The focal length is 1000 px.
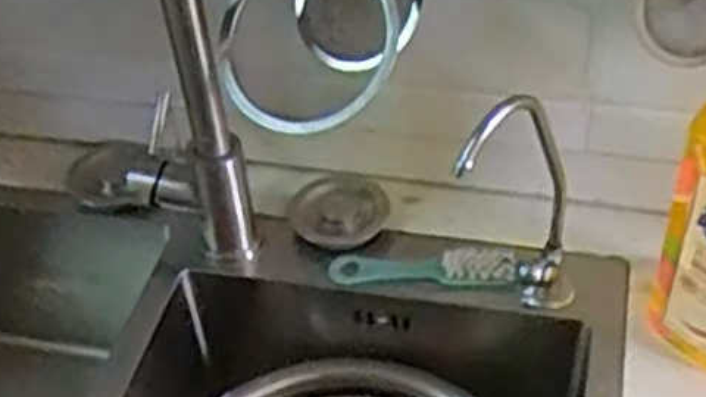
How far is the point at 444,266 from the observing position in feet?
2.648

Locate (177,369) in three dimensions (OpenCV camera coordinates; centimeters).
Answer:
(-14.7, 14.3, 84.0)

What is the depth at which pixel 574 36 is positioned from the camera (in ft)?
2.451

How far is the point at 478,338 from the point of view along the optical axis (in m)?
0.912

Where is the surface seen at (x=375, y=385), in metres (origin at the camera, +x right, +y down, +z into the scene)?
(0.019, 0.153, 0.814)

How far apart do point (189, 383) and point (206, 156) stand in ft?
0.714

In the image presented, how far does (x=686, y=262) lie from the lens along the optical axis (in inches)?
26.38

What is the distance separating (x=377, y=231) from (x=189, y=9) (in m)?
0.261

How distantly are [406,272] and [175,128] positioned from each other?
0.782 feet

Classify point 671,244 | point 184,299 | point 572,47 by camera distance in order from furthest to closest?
1. point 184,299
2. point 572,47
3. point 671,244

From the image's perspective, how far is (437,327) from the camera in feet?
3.017

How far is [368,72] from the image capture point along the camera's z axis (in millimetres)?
697

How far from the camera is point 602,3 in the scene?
2.364 feet

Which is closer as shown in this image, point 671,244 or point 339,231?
point 671,244

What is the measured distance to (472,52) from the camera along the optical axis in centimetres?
77.1

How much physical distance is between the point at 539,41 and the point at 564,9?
0.034m

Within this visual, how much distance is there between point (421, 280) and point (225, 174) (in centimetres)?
17.6

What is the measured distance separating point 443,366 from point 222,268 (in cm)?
22.9

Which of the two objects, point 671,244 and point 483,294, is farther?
point 483,294

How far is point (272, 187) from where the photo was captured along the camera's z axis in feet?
2.816

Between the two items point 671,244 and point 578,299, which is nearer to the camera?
point 671,244

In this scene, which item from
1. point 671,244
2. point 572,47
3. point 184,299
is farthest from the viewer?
point 184,299

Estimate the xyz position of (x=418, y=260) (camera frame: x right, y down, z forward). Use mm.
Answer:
(54, 51, 824)
